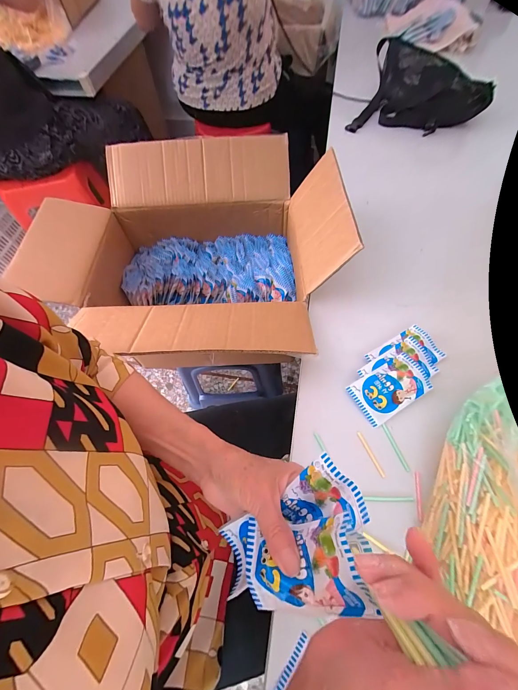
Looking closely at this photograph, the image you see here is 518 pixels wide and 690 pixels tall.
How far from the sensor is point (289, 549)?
20.7 cm

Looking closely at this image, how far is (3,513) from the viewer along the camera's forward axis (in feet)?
0.518

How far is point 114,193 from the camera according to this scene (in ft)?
1.952

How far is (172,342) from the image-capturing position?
38.6 cm

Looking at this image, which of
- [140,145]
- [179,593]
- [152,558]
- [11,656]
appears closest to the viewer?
[11,656]

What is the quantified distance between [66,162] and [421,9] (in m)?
1.332

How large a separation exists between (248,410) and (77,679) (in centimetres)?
46.2

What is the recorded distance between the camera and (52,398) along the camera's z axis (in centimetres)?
19.3

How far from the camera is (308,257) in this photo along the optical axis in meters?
0.477

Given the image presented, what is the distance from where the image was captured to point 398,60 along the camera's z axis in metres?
0.708

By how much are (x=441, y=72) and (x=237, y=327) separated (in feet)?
2.564

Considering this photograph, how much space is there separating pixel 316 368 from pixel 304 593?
0.880 feet

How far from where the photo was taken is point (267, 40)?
898 mm

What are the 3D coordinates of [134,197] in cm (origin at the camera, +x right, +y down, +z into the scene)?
(-28.8, -34.1, 64.8)

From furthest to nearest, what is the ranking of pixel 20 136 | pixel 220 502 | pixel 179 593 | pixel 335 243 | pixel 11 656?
pixel 20 136
pixel 335 243
pixel 179 593
pixel 220 502
pixel 11 656

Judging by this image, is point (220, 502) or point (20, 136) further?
point (20, 136)

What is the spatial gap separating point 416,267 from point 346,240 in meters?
0.182

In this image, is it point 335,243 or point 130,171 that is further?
point 130,171

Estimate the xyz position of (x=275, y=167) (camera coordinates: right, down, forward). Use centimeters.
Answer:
(3.7, -39.4, 62.1)

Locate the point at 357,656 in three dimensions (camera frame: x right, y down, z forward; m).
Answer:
(0.050, 0.159, 0.143)

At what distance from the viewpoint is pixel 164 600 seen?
0.281 meters

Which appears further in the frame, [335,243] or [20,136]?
[20,136]

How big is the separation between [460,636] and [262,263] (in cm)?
61.9
